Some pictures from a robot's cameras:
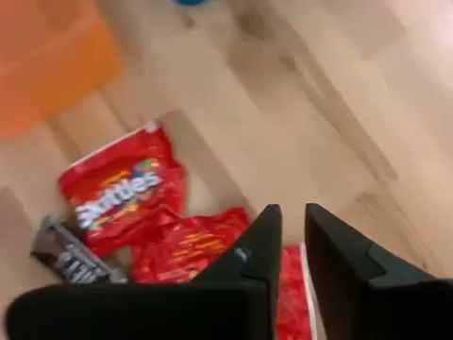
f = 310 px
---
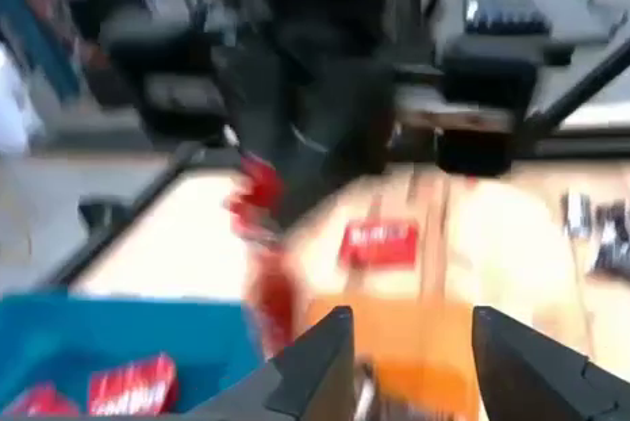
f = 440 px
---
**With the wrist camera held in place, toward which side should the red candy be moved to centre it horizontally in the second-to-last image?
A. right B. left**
A.

